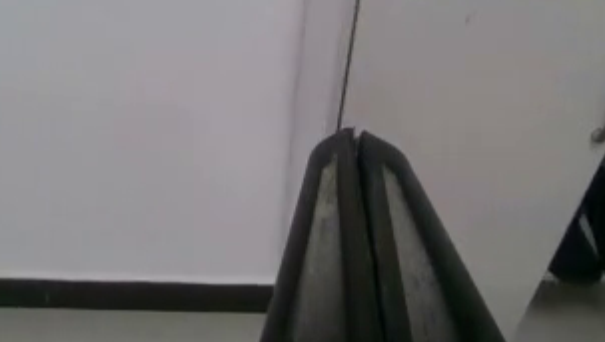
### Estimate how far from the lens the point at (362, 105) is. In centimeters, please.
Approx. 51.1 cm

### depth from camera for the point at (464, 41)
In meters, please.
Approx. 0.486 m

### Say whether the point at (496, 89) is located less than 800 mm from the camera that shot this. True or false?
True

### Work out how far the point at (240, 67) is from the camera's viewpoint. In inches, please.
Approx. 32.7 in

